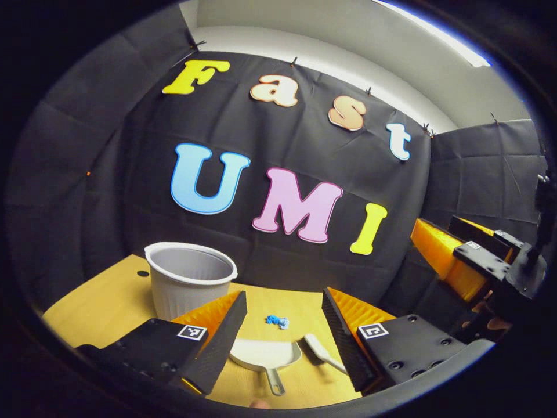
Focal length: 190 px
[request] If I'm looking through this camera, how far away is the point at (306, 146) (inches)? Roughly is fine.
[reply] 28 in
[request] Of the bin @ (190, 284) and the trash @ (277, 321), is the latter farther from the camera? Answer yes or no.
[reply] yes
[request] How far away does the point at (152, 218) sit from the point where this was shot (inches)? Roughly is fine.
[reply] 25 in
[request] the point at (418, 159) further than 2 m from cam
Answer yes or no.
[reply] no
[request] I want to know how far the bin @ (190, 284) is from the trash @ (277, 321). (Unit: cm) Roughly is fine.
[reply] 39 cm
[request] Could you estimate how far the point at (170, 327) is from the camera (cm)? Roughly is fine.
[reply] 6 cm
